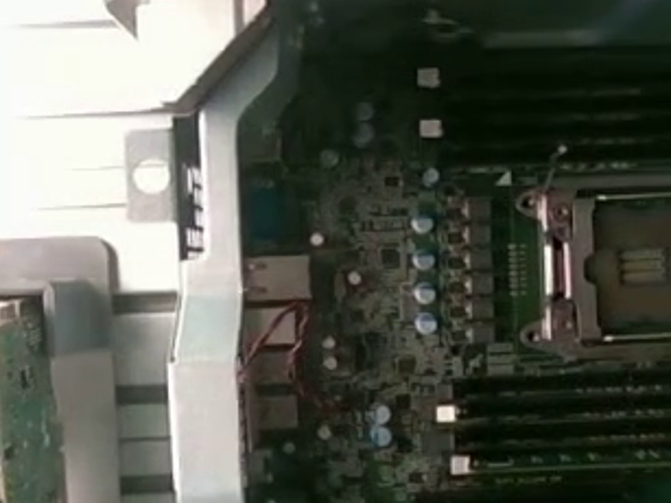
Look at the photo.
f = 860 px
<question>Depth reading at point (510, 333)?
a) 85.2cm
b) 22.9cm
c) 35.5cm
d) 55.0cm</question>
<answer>c) 35.5cm</answer>
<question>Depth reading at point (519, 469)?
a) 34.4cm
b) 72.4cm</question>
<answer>a) 34.4cm</answer>
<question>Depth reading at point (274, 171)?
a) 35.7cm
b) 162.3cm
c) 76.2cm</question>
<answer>a) 35.7cm</answer>
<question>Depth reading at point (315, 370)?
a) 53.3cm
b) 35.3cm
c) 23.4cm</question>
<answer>b) 35.3cm</answer>
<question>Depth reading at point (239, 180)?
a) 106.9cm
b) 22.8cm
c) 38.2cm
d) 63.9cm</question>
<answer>b) 22.8cm</answer>
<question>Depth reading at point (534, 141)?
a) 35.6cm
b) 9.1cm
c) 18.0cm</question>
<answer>a) 35.6cm</answer>
